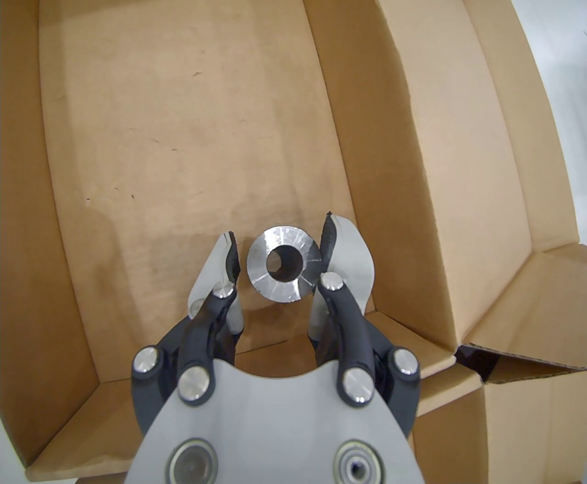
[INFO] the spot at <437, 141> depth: 4.4 inches
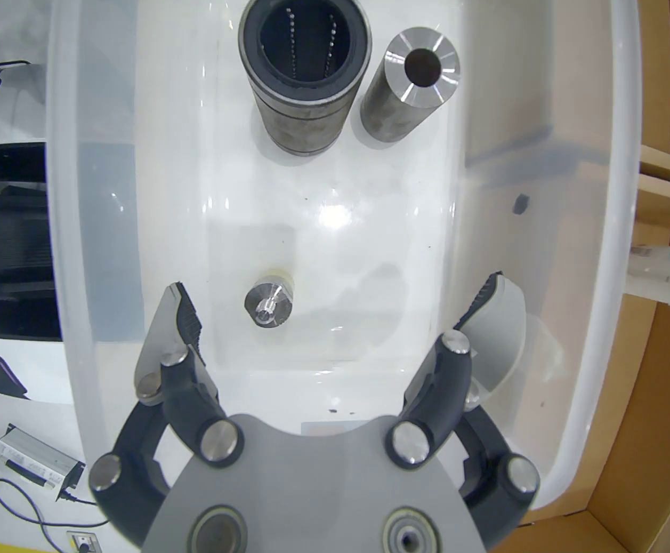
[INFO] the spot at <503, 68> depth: 5.2 inches
